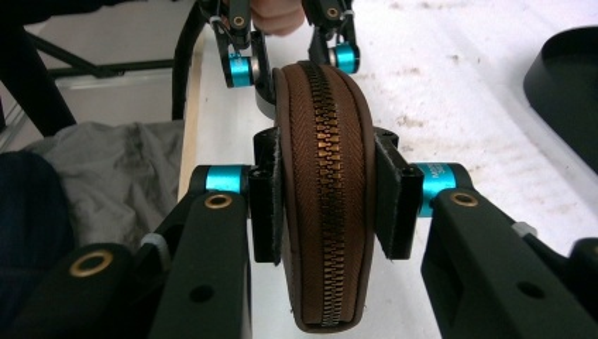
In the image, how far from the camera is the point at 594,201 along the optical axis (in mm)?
200

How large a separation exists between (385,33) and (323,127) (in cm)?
30.8

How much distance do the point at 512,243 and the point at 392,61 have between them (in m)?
0.28

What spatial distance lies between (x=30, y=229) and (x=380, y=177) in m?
0.28

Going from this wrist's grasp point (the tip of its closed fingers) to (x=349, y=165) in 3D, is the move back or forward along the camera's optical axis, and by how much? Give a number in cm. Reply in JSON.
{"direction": "back", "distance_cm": 2.3}

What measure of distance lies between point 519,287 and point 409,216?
0.109 ft

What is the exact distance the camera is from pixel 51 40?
170.2cm

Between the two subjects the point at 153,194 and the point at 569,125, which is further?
the point at 153,194

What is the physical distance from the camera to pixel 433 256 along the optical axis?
0.08 meters

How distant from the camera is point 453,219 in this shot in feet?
0.22

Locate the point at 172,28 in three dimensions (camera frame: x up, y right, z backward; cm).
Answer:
(79.3, -71.2, -172.6)

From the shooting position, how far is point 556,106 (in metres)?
0.24

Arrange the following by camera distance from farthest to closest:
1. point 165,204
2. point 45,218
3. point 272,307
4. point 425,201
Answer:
point 165,204 > point 45,218 > point 272,307 > point 425,201

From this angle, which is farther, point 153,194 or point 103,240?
point 153,194

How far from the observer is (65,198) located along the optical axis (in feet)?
0.94

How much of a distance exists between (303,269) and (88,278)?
0.06m

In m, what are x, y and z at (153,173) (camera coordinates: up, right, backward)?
(-0.004, -0.158, -0.332)

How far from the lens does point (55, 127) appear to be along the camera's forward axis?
18.97 inches

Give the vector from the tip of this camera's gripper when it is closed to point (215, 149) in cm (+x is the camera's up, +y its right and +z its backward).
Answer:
(2.3, -7.5, -13.2)

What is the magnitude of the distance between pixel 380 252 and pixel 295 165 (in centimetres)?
11.9

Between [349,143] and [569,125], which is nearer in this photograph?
[349,143]

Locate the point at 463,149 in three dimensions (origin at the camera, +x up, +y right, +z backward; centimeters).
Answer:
(1.5, 12.6, -23.3)

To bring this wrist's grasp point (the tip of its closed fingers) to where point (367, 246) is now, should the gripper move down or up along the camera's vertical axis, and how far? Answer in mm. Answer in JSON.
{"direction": "down", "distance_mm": 19}

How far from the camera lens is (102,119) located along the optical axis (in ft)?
4.26

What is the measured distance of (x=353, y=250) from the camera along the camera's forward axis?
0.312 ft

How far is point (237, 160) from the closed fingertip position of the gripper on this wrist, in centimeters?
13.7

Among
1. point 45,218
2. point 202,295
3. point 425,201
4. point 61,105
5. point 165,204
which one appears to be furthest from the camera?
point 61,105
